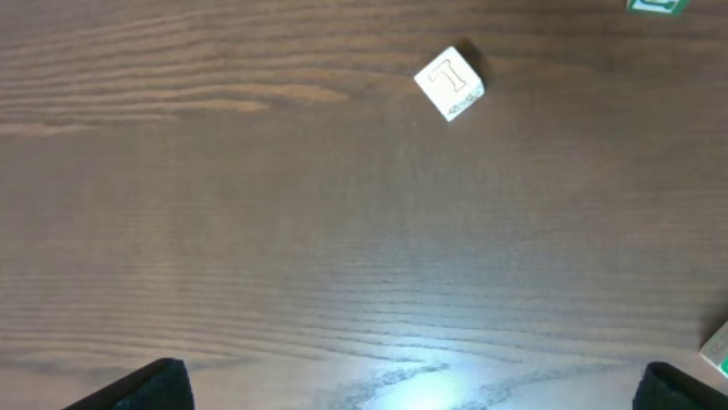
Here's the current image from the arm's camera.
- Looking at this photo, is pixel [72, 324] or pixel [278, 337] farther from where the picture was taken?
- Pixel [72, 324].
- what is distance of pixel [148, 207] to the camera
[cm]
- 38.4 centimeters.
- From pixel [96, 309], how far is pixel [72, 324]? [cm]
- 2.7 centimeters.
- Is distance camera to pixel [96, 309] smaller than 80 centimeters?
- Yes.
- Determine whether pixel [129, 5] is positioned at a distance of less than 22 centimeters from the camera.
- No.
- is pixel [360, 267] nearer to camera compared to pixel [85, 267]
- Yes.
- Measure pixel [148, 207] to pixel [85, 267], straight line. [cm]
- 7.5 centimeters.
